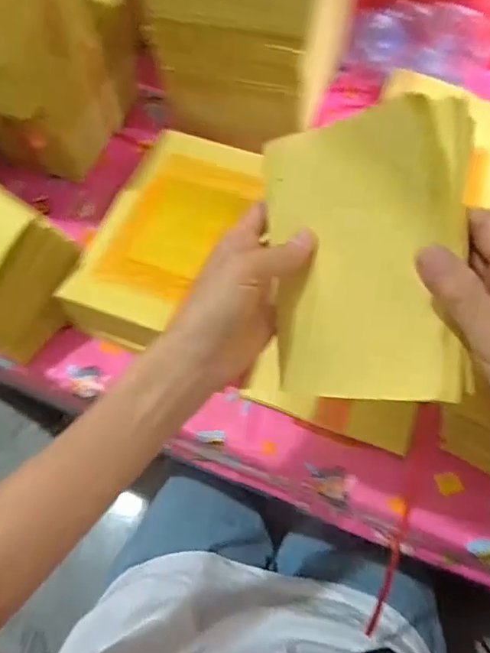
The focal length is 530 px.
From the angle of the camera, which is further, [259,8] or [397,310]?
[259,8]

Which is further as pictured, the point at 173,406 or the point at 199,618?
the point at 199,618

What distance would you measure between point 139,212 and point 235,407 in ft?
0.679

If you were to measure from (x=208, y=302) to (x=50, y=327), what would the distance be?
10.37 inches

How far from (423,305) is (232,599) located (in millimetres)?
396

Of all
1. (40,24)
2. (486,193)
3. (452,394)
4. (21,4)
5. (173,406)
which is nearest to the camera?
(452,394)

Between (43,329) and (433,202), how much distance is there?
1.230ft

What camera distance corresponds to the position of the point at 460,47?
2.109 ft

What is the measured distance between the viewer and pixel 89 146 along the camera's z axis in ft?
2.017

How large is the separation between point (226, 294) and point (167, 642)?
1.183 feet

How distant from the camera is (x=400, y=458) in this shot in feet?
1.547

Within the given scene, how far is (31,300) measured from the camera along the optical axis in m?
0.480

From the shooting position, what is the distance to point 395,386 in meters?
0.289

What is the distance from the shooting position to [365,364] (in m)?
0.300

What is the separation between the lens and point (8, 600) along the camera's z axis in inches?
12.09

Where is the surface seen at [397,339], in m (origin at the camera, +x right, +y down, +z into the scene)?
(0.084, 0.007, 0.290)

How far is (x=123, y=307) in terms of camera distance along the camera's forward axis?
47.9 centimetres

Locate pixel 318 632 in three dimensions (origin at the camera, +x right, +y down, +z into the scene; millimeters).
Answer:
(69, 289, 499)

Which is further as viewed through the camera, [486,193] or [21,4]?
[486,193]

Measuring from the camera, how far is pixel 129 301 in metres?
0.480

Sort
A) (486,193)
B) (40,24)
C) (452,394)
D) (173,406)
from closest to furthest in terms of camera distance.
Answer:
(452,394), (173,406), (40,24), (486,193)

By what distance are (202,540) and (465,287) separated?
0.476 m

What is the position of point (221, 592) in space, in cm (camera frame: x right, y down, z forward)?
(-2.4, 27.0, 53.8)
